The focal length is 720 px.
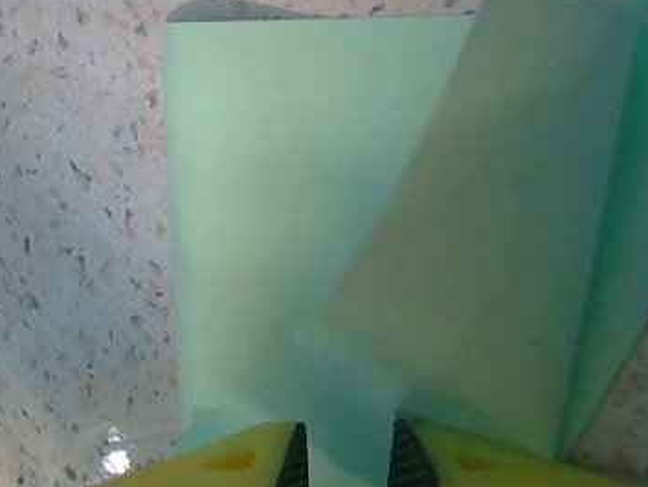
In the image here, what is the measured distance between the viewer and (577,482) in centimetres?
7.3

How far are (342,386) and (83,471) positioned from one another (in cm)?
7.7

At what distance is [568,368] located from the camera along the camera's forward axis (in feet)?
0.253

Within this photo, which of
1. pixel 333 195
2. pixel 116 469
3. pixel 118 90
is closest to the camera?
pixel 333 195

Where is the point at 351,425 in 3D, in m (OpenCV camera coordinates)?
(0.004, 0.024, 0.099)

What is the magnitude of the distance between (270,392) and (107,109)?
0.171 feet

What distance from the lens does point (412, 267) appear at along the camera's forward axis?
0.086 metres

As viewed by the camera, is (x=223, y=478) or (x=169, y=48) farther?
(x=169, y=48)

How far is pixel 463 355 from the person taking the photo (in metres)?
0.084

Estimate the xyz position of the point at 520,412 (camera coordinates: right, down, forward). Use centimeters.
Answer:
(2.2, 1.9, 8.2)

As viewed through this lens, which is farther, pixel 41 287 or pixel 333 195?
pixel 41 287

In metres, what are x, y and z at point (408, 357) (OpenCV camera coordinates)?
(0.010, 0.014, 0.089)

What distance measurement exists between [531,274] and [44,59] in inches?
3.62

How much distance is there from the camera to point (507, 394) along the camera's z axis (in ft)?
0.270

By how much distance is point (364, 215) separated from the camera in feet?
0.291

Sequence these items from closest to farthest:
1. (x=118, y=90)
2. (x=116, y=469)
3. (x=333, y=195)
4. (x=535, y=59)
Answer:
(x=535, y=59)
(x=333, y=195)
(x=118, y=90)
(x=116, y=469)

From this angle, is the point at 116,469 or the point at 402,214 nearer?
the point at 402,214

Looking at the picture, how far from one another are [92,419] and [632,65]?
11.8cm

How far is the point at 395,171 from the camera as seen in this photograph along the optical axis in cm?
8.4

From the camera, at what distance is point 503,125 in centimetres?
7.5

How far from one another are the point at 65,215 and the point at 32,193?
1.0 centimetres

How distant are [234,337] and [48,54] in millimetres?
59

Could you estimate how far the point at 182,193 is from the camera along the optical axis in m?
0.109
